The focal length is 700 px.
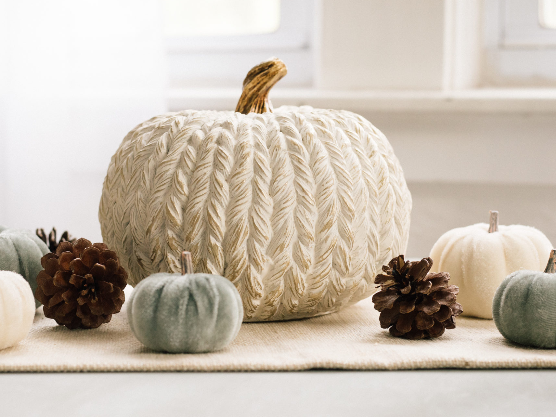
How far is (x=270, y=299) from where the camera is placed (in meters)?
0.70

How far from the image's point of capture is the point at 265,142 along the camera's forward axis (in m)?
0.70

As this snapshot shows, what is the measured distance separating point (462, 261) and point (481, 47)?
0.88 meters

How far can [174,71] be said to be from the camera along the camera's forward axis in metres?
1.64

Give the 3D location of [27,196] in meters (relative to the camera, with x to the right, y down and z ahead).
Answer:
(-0.52, -0.02, 1.43)

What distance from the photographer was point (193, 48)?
163cm

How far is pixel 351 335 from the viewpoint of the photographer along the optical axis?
0.69 metres

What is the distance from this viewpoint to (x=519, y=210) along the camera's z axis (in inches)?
55.1

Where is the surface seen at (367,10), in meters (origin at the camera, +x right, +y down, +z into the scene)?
(0.17, -0.37, 1.36)

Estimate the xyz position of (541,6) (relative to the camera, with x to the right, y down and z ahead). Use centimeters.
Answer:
(55, -42, 152)

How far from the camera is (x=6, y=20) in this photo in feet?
4.59

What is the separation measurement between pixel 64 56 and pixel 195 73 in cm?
33

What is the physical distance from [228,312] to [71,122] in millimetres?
949

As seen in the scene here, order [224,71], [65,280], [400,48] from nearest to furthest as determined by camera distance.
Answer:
[65,280]
[400,48]
[224,71]

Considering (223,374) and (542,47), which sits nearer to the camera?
(223,374)

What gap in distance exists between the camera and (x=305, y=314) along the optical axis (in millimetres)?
752

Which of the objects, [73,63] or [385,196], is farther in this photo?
[73,63]

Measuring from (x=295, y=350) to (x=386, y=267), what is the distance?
127mm

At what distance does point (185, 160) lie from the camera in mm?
697

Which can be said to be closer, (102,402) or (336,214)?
(102,402)

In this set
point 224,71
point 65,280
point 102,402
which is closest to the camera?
point 102,402

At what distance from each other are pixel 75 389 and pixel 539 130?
3.58 ft

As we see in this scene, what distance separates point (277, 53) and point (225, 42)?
12cm
